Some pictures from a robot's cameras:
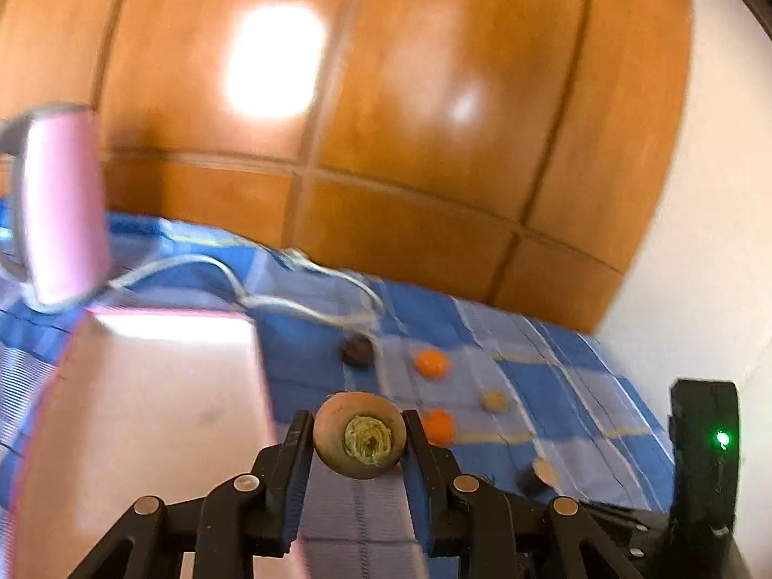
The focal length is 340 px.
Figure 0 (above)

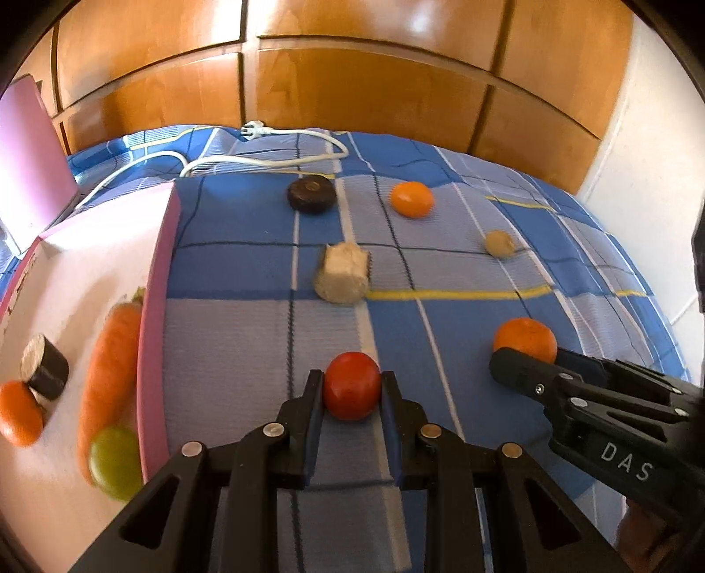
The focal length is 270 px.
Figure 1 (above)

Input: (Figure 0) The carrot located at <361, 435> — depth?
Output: about 3.8 inches
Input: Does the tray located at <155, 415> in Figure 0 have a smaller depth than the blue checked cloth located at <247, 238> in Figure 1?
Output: no
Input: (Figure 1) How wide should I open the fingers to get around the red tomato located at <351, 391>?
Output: about 0.9 inches
